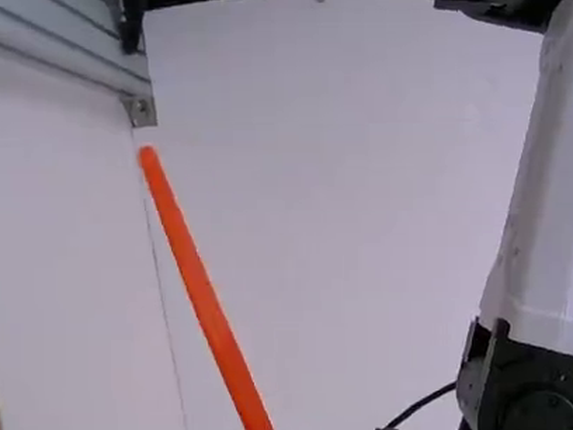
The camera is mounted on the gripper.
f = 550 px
The distance from the camera to the surface at <473, 385> is 27.4 cm.
Checking the surface at <544, 92> against the surface at <479, 59>, the farther from the camera turns out to be the surface at <479, 59>.
The surface at <101, 83> lies at roughly 68.8 cm from the camera.
The depth at the surface at <381, 166> is 78.0 cm.
The camera sees the surface at <392, 211> at a depth of 78.1 cm.
